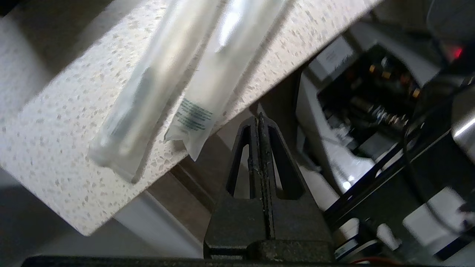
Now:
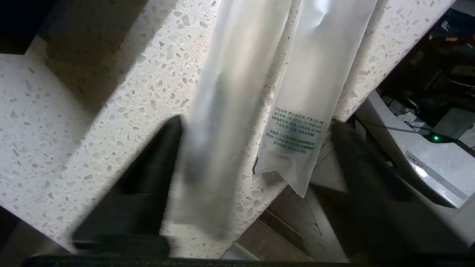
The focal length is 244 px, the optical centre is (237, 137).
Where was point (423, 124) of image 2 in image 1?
[352, 139]
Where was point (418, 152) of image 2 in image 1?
[342, 161]
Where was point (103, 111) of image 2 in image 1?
[61, 74]
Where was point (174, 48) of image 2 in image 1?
[124, 41]
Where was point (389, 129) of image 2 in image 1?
[322, 138]
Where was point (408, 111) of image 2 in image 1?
[342, 126]
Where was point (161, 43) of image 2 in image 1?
[115, 36]
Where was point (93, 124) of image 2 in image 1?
[51, 82]
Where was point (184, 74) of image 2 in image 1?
[128, 61]
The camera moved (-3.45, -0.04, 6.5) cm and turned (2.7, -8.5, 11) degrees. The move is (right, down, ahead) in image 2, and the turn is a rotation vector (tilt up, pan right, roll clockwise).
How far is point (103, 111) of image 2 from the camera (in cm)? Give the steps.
Match in image 1: (61, 74)
Lens distortion: small
Without the rotation = (61, 74) rotated by (-2.7, 8.5, -11) degrees = (105, 119)
Parallax in y = 119 - 111 = 8 px, too small to triangulate
Depth ~ 13.7 cm
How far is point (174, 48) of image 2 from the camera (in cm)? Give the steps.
Match in image 1: (124, 41)
Lens distortion: small
Without the rotation = (124, 41) rotated by (-2.7, 8.5, -11) degrees = (153, 77)
Parallax in y = 77 - 48 = 29 px
Pixels from centre = 77 - 137 = -60 px
Depth = (focal length * move down - pixels from centre * move ahead) / parallax = (244 * (-0.04) - (-60) * 6.5) / 29 = (-9.76 - (-390)) / 29 = 380.24 / 29 = 13.1 cm
